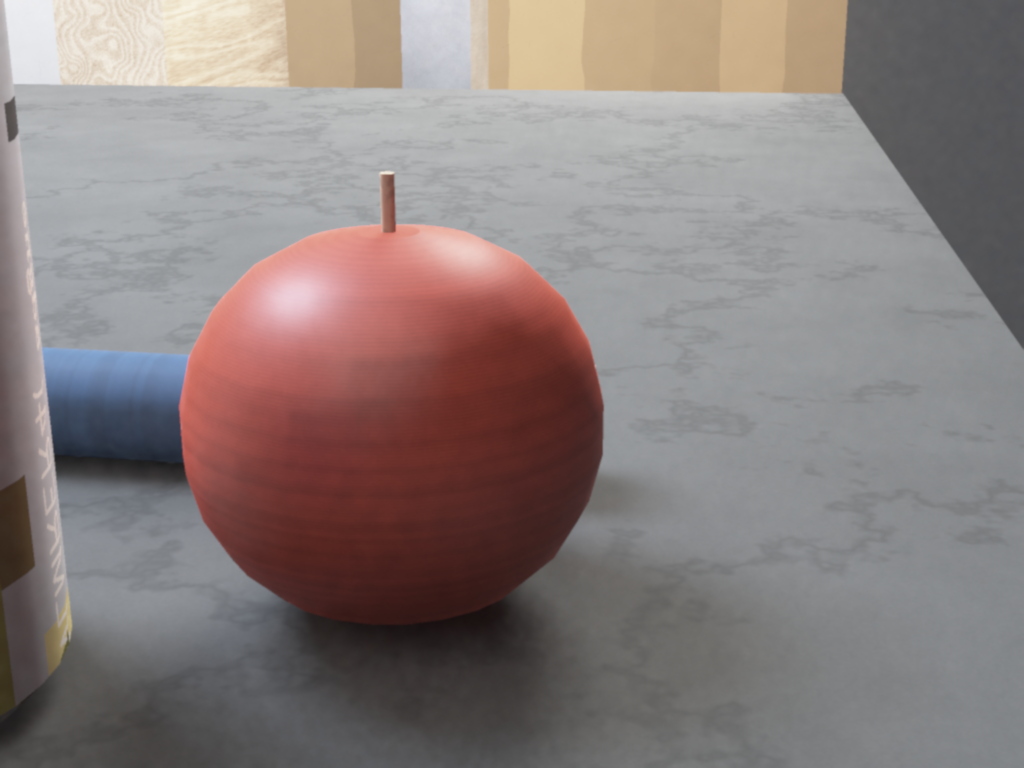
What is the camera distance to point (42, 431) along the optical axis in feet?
0.758

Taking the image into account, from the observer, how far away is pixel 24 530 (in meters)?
0.224

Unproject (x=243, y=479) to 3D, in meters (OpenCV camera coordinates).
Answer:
(-0.043, 0.015, 0.235)

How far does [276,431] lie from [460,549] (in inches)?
1.37

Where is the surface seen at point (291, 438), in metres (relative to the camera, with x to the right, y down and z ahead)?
(-0.034, 0.009, 0.229)

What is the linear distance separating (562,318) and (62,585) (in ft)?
0.308

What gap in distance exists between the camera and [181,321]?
1.494 feet

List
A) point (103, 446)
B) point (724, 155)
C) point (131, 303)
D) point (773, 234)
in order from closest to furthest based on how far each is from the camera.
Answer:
point (103, 446) < point (131, 303) < point (773, 234) < point (724, 155)

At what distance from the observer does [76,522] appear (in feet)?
1.011

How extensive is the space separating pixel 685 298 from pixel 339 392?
0.877ft

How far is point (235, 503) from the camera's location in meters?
0.238

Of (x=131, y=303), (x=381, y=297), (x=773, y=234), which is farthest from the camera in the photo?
(x=773, y=234)

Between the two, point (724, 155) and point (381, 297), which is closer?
point (381, 297)

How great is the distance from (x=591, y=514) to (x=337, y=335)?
9.8cm

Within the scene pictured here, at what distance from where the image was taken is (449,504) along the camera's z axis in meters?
0.231

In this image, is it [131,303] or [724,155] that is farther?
[724,155]

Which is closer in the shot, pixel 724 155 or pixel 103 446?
pixel 103 446

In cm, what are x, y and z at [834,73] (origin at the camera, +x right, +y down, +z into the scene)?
(72.4, -69.7, 329.8)

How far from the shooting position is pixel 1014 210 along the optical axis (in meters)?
0.442

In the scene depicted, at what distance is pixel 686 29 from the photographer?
3114 mm

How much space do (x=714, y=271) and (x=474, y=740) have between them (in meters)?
0.312

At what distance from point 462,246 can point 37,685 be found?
3.89 inches

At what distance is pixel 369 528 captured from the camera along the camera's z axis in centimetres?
23.0
